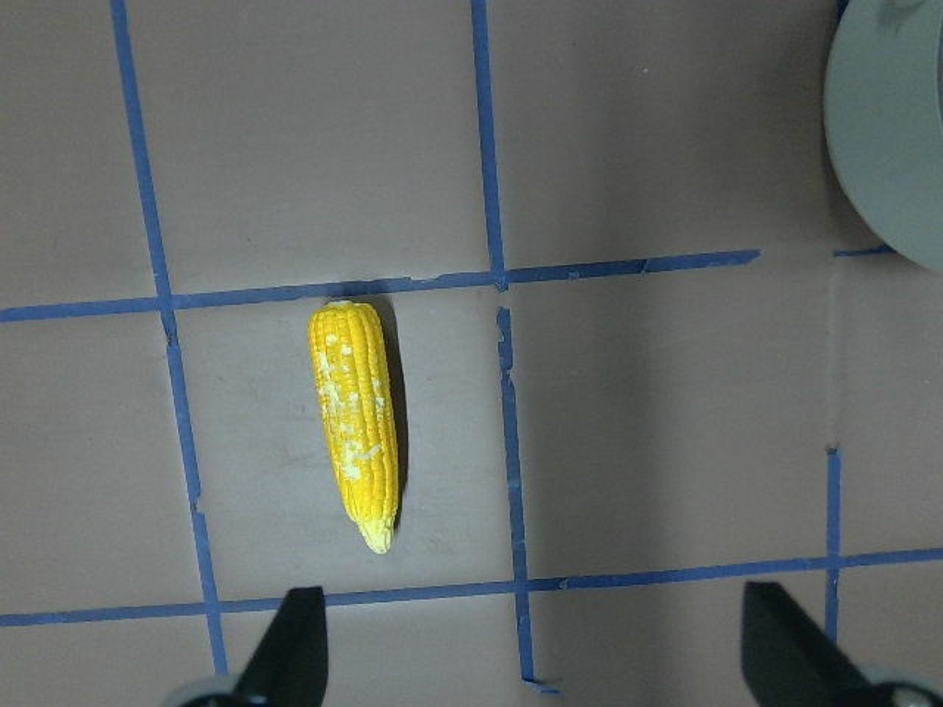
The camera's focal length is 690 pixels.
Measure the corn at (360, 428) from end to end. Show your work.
Real size ~ 17.9 cm
Edges: (340, 302), (380, 553)
Apparent size = sqrt((380 - 340)**2 + (553 - 302)**2) = 254 px
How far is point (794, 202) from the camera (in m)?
0.468
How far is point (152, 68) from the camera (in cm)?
44.7
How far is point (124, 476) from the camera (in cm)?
50.4
